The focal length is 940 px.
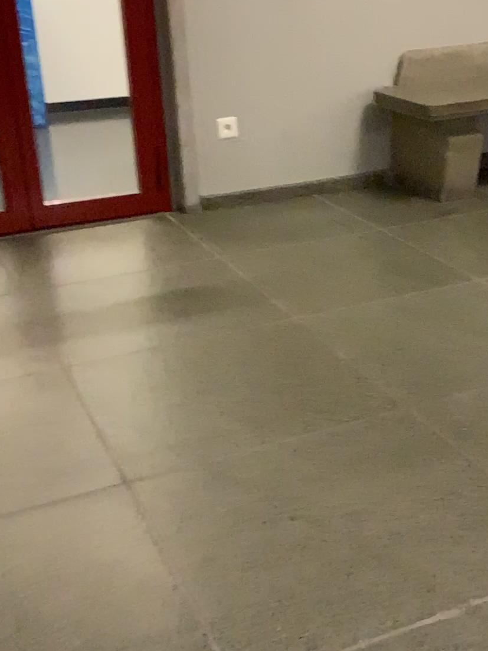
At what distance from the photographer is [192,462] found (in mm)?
2176

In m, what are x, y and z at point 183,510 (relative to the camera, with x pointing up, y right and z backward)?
(-0.39, -0.12, -2.00)

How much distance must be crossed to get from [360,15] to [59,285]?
1852 millimetres

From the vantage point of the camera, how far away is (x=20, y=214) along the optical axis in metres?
3.86

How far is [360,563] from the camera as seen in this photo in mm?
1792

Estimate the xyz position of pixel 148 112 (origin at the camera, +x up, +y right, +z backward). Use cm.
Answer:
(88, -39, -387)

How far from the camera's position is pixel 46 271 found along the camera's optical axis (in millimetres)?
3485

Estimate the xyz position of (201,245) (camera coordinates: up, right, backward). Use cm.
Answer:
(31, -17, -369)

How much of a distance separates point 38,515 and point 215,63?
8.05 feet

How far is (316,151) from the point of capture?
4255mm

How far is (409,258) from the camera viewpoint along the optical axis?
344 centimetres

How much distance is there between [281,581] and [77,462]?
0.65 m

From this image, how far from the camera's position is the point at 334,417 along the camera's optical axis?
2.33m

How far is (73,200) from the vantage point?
13.1ft

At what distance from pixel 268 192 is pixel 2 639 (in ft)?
9.34

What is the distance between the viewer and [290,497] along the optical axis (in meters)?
2.02
